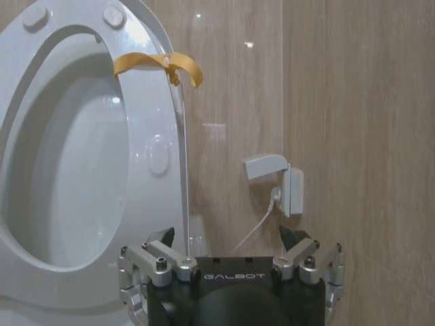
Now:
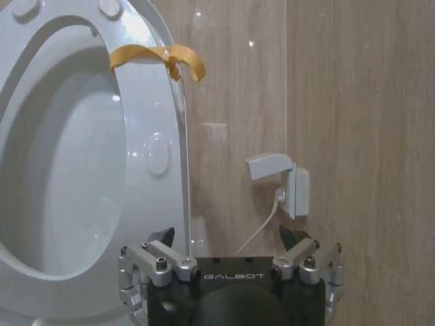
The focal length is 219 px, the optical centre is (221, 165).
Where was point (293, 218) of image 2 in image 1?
[288, 216]
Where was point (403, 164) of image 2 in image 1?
[386, 164]
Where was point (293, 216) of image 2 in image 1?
[288, 215]
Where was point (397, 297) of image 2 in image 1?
[381, 288]
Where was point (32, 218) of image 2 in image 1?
[40, 214]
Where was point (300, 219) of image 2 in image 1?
[294, 217]
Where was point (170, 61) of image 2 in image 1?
[170, 68]
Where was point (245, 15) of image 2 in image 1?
[242, 20]
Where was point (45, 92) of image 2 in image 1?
[53, 96]
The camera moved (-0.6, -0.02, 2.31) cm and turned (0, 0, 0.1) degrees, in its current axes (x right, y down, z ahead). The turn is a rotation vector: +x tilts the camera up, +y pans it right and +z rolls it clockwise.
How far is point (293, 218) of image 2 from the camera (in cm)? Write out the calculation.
Same point in image 1: (288, 216)
Lens distortion: small, but non-square pixels can throw off triangulation
Depth by eye ≈ 56.9 cm
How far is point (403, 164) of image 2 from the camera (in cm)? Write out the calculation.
Same point in image 1: (386, 164)
Lens distortion: small
With the camera's turn undone = (386, 164) rotated by (0, 0, -0.1) degrees = (386, 164)
Disparity in x = 386 − 403 = -17 px
Pixels from centre = 386 − 221 = 165 px
Depth = (focal length × move right − pixels from centre × move ahead) ÷ disparity = (219 × (-0.6) − 165 × 2.31) ÷ (-17) = (-131.4 − 381.15) ÷ (-17) = -512.55 ÷ (-17) = 30.1 cm
